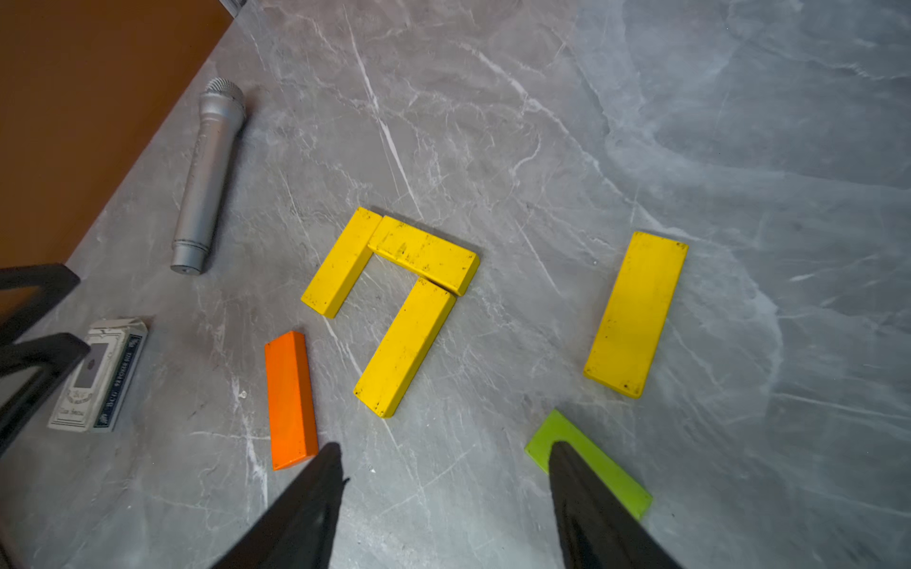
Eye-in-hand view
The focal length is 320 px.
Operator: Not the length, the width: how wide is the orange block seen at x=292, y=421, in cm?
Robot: around 3.3 cm
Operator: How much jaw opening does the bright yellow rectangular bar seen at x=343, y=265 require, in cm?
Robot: around 3.2 cm
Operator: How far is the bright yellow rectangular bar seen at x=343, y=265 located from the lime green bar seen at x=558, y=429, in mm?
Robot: around 192 mm
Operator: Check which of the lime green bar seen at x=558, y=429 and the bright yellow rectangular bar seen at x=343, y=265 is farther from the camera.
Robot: the bright yellow rectangular bar
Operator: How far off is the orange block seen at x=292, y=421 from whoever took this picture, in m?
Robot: around 0.231 m
